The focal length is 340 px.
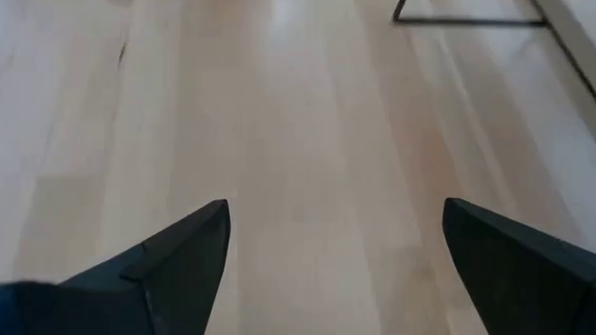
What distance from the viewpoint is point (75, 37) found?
0.318m

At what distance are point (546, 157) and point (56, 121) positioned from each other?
1.412ft

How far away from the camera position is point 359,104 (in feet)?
1.036

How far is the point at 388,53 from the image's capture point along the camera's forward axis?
352mm

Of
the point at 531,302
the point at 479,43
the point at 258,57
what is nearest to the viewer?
the point at 531,302

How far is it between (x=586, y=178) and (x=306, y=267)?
0.273 m

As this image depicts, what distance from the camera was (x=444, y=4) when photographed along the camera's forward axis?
405 millimetres

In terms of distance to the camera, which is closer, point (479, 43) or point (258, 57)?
point (258, 57)

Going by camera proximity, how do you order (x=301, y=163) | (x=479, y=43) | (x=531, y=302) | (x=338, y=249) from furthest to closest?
(x=479, y=43) > (x=301, y=163) > (x=338, y=249) > (x=531, y=302)

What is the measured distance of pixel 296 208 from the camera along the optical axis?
261 mm

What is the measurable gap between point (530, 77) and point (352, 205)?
0.864ft

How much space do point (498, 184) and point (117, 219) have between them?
30.7cm

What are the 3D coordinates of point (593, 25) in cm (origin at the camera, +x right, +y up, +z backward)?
(15.3, 7.4, -17.0)

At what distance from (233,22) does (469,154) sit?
10.51 inches

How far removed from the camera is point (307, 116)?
303mm

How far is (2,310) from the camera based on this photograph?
0.037 metres

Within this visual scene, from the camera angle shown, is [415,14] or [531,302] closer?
[531,302]

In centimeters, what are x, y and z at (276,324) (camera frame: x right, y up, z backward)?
(-1.4, -10.2, -22.2)

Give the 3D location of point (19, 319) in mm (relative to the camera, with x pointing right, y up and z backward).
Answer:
(-30, -17, -38)

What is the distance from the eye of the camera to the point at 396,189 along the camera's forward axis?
278 mm

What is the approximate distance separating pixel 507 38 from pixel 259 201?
352 mm

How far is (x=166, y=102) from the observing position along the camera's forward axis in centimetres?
29.4
